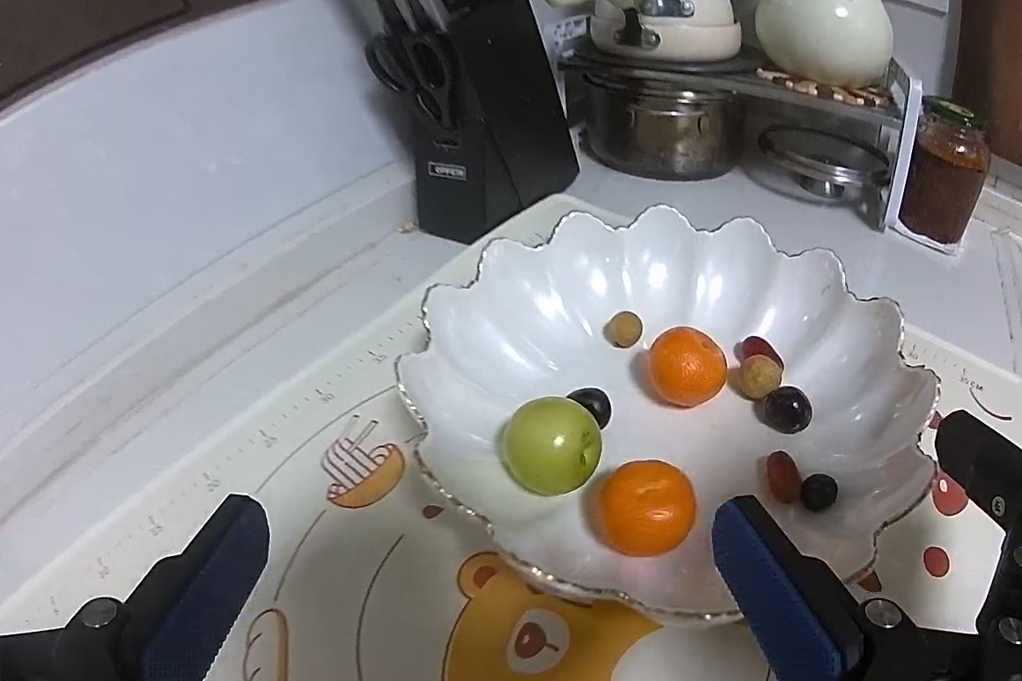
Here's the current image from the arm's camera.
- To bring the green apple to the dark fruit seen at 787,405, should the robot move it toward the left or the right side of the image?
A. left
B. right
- B
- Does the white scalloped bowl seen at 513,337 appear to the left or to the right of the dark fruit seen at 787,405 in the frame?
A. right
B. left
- B
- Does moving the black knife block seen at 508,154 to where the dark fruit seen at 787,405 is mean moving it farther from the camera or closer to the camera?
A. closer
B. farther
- A
